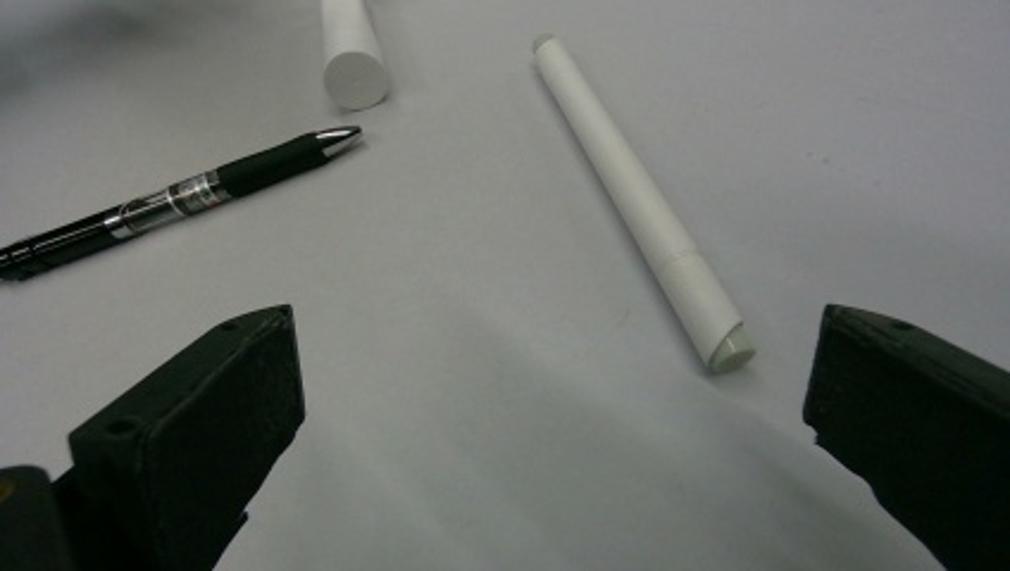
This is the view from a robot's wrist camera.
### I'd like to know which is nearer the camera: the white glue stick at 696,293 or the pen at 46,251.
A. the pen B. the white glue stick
B

